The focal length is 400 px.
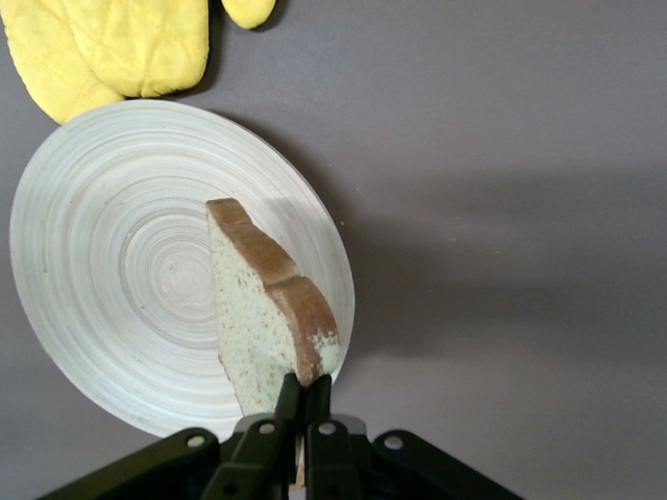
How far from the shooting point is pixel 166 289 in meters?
0.360

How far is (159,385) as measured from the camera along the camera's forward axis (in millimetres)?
383

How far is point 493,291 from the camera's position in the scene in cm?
31.9

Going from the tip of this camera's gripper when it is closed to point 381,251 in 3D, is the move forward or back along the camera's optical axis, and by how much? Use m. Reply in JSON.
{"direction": "forward", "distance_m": 0.162}

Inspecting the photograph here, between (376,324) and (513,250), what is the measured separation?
125 mm

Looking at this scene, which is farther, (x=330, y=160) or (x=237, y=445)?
(x=330, y=160)

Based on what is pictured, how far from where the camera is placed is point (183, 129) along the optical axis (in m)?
0.289

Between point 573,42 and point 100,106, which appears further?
point 100,106

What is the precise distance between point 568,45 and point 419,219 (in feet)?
0.493

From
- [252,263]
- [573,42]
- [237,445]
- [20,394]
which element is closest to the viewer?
[237,445]

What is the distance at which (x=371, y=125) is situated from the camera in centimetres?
29.9

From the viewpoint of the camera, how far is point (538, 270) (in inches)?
12.13

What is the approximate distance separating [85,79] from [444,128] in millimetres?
270

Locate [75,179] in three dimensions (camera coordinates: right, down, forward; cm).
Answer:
(-21.1, -5.9, 32.4)

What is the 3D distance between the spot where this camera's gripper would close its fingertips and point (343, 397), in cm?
22.2

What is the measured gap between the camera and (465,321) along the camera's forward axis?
0.331m

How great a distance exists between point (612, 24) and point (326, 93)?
190 mm

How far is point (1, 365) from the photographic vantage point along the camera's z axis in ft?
1.449

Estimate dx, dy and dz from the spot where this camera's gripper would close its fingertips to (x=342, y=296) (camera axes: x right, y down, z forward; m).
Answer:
(0.015, -0.026, 0.146)

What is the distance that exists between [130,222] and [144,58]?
5.19 inches

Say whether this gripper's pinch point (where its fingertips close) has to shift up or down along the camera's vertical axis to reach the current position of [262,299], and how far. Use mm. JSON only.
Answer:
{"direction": "up", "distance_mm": 42}

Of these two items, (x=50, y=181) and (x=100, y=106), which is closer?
(x=100, y=106)

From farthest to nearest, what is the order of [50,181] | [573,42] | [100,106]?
[50,181] > [100,106] > [573,42]

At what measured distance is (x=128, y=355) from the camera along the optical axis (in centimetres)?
38.1

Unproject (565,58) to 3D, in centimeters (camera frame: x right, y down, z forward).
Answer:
(15.2, -12.8, 26.5)

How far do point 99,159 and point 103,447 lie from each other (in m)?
0.334

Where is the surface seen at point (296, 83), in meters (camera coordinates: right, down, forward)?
(-0.030, -0.126, 0.300)
